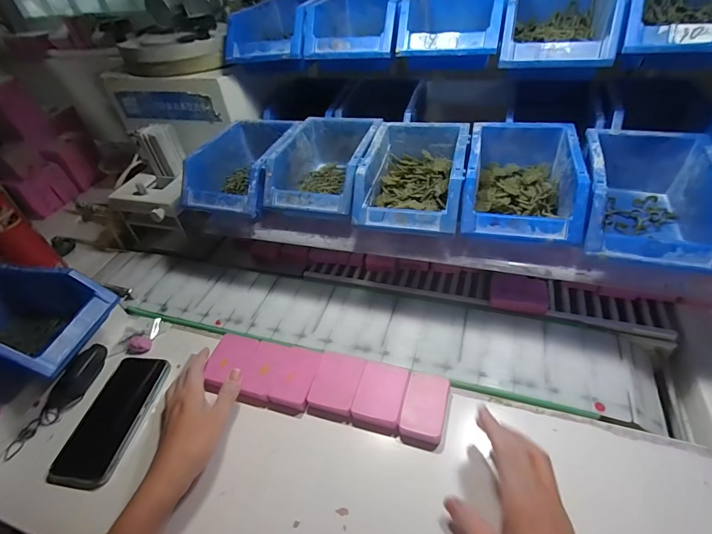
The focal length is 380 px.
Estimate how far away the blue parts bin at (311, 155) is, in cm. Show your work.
Endpoints: (264, 207), (382, 121)
Physical span ≈ 20.8 cm
Apparent span = √((382 − 264)² + (207 − 121)²) = 146 px
Depth = focal length × physical span ÷ apparent span = 380 × 20.8 ÷ 146 = 54.1 cm
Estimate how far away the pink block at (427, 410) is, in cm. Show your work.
Endpoints: (430, 374), (416, 446)
Physical span ≈ 8.0 cm
Apparent span = √((430 − 416)² + (446 − 374)²) = 73 px
Depth = focal length × physical span ÷ apparent span = 380 × 8.0 ÷ 73 = 41.6 cm
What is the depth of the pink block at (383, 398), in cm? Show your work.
Endpoints: (386, 364), (371, 430)
Physical span ≈ 7.7 cm
Apparent span = √((386 − 371)² + (430 − 364)²) = 68 px
Depth = focal length × physical span ÷ apparent span = 380 × 7.7 ÷ 68 = 43.0 cm
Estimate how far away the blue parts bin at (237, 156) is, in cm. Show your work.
Endpoints: (181, 204), (297, 122)
Physical span ≈ 21.0 cm
Apparent span = √((297 − 181)² + (204 − 122)²) = 142 px
Depth = focal length × physical span ÷ apparent span = 380 × 21.0 ÷ 142 = 56.2 cm
